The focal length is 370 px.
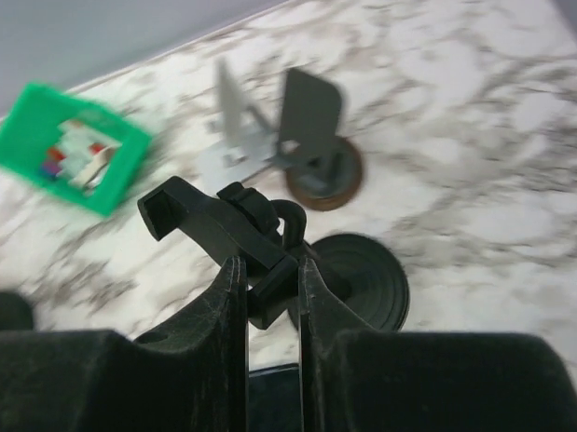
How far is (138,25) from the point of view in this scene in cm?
50.6

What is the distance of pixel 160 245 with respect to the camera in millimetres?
445

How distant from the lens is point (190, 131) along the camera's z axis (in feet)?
1.593

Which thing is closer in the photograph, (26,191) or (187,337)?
(187,337)

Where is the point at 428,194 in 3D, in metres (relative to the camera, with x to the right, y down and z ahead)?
(0.146, -0.023, 0.381)

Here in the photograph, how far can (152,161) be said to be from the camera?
0.487 m

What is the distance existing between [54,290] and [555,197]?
0.583 m

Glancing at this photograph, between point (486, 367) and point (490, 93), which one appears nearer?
point (486, 367)

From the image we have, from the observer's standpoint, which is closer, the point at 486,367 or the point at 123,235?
the point at 486,367

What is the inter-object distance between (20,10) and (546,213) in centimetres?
64.3

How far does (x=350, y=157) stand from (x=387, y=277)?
5.93 inches

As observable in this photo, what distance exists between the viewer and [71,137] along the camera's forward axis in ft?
1.710

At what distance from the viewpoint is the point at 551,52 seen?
0.393m

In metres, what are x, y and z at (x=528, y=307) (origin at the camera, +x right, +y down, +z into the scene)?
(0.219, 0.083, 0.327)

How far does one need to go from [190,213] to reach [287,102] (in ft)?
0.687

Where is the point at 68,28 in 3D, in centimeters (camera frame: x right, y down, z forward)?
(-29.5, -25.2, 48.8)

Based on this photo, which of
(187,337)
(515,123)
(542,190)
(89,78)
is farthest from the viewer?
(89,78)

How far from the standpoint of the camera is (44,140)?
20.16 inches

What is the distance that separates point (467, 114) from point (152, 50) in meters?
0.449

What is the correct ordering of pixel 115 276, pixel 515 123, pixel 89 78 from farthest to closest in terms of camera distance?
1. pixel 89 78
2. pixel 115 276
3. pixel 515 123

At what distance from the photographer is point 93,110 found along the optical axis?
1.439 feet

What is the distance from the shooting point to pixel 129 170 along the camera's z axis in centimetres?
45.4

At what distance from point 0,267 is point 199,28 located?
0.440 m
